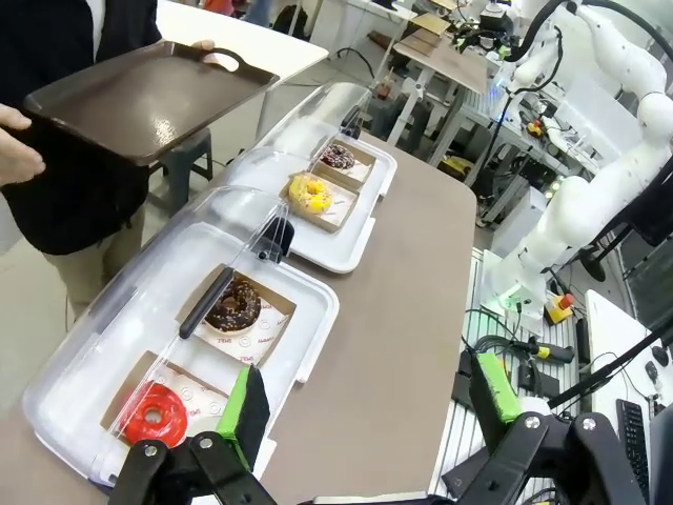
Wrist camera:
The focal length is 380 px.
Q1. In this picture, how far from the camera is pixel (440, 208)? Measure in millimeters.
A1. The camera is 950 mm from pixel (440, 208).

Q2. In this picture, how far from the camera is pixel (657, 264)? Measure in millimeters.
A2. The camera is 2547 mm from pixel (657, 264).

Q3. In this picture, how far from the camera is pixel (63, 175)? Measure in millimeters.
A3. The camera is 572 mm from pixel (63, 175).

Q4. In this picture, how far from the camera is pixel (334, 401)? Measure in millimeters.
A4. The camera is 547 mm from pixel (334, 401).

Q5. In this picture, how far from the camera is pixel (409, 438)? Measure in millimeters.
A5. The camera is 544 mm from pixel (409, 438).

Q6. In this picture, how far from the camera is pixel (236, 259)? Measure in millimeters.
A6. The camera is 629 mm from pixel (236, 259).

